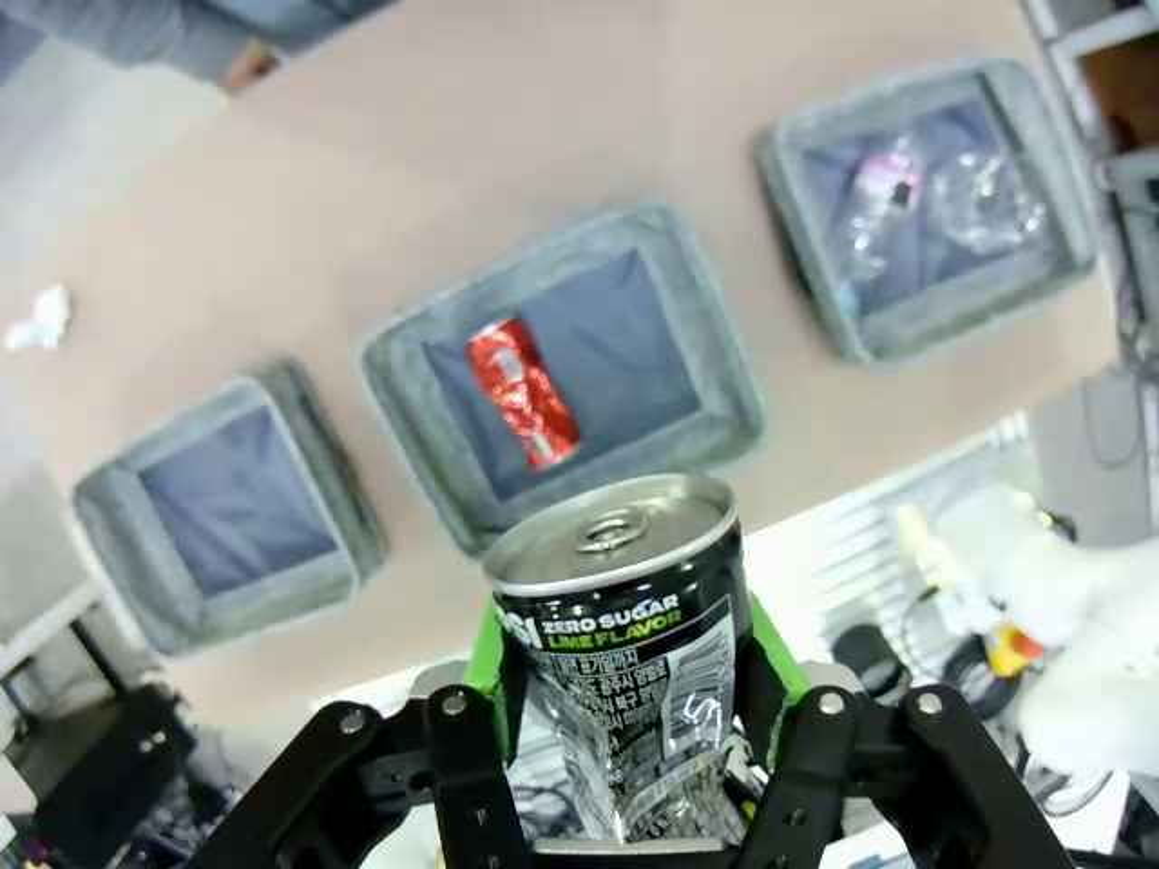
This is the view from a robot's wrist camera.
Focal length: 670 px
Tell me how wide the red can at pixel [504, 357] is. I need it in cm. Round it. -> about 5 centimeters
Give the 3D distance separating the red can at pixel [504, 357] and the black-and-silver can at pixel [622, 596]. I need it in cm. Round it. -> about 44 centimeters
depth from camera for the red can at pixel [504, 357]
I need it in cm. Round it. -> about 53 centimeters
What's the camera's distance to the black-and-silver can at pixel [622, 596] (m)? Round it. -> about 0.11 meters
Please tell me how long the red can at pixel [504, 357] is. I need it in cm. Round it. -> about 12 centimeters
